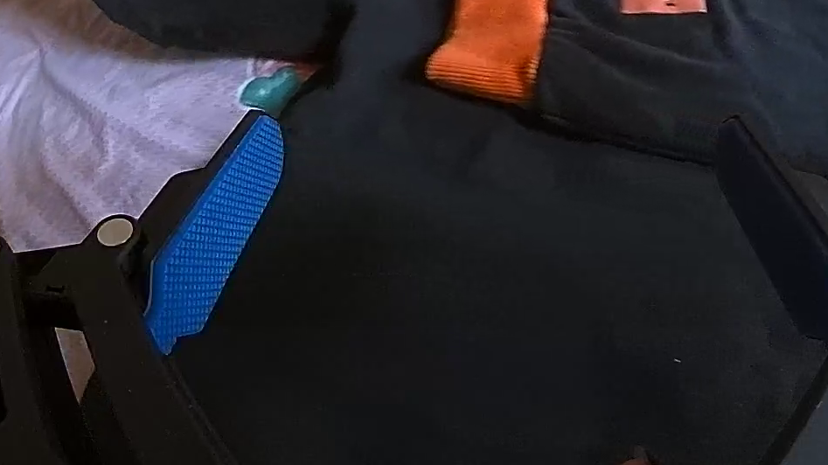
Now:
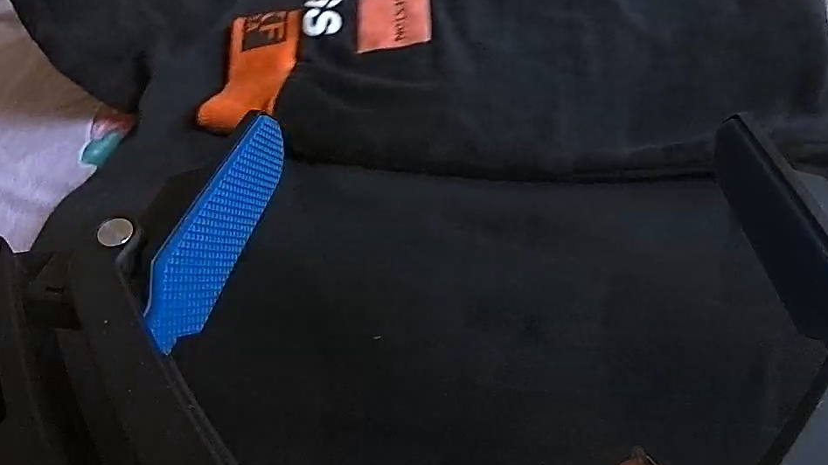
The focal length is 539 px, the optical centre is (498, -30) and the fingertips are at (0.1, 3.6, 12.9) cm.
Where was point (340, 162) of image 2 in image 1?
[608, 141]
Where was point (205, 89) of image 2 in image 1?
[424, 35]
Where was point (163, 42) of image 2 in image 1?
out of view
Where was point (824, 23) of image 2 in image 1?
out of view
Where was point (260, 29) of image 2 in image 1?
out of view
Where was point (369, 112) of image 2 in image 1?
[648, 86]
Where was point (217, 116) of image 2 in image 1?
[454, 70]
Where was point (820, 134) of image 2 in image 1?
out of view
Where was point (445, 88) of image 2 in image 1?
[729, 69]
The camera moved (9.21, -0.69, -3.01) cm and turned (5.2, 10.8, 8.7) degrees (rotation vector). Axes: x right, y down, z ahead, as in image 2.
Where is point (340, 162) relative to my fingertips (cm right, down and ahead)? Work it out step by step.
Match in image 1: (608, 141)
Lens distortion: too large to triangulate
Depth ~ 22.7 cm
Right of the camera ~ -7.2 cm
Down from the camera ~ 8.8 cm
Offset = (right, down, depth) - fingertips = (-7.2, 8.8, 22.7) - (0.1, 3.6, 12.9) = (-7.3, 5.2, 9.8) cm
Would the fingertips close on that exact spot? no
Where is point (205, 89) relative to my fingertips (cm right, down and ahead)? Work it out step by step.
Match in image 1: (424, 35)
Lens distortion: too large to triangulate
Depth ~ 26.9 cm
Right of the camera ~ -16.7 cm
Down from the camera ~ 6.8 cm
Offset = (right, down, depth) - fingertips = (-16.7, 6.8, 26.9) - (0.1, 3.6, 12.9) = (-16.8, 3.2, 14.0) cm
Would the fingertips close on that exact spot? no
